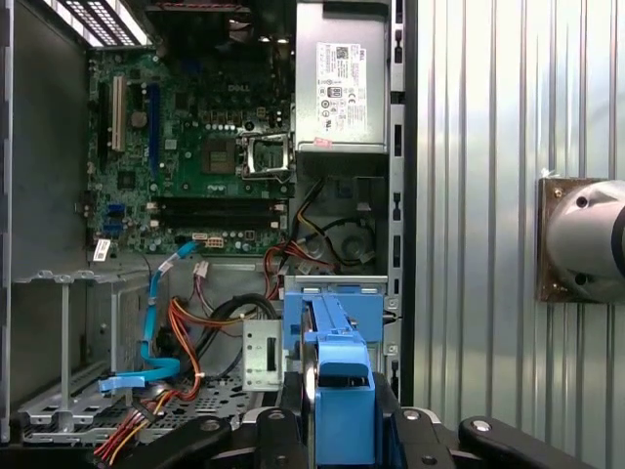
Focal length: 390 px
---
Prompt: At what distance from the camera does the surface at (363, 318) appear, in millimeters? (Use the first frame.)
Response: As far as I can tell, the surface at (363, 318) is 315 mm from the camera.

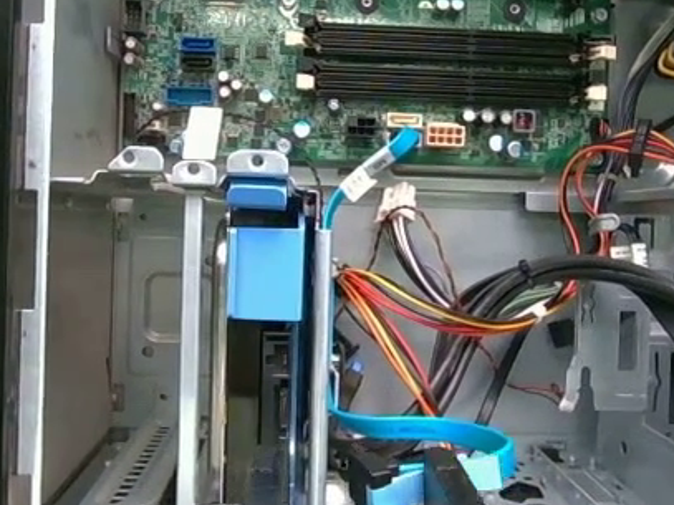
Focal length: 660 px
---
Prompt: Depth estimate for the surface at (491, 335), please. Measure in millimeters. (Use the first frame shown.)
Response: In camera coordinates, the surface at (491, 335) has a depth of 493 mm.

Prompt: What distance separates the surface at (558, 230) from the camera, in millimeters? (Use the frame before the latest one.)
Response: The range from the camera to the surface at (558, 230) is 467 mm.

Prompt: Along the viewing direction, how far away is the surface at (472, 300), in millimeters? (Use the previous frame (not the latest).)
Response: The surface at (472, 300) has a depth from the camera of 492 mm.

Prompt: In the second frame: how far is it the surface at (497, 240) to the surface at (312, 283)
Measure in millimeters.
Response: Taking depth into account, the surface at (497, 240) and the surface at (312, 283) are 175 mm apart.

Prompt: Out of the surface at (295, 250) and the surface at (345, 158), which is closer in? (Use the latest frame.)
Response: Between the surface at (295, 250) and the surface at (345, 158), the one closer to the camera is the surface at (295, 250).

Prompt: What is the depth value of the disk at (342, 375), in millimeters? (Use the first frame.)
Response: As far as I can tell, the disk at (342, 375) is 136 mm from the camera.

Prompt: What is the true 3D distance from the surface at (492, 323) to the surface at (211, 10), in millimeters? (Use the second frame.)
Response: The estimated distance from the surface at (211, 10) to the surface at (492, 323) is 203 mm.

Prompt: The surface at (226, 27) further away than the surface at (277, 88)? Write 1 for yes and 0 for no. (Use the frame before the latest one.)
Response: 0

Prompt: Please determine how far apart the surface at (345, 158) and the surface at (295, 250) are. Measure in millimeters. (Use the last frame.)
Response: The distance from the surface at (345, 158) to the surface at (295, 250) is 149 mm.

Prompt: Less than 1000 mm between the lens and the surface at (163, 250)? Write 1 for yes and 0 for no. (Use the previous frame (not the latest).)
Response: 1

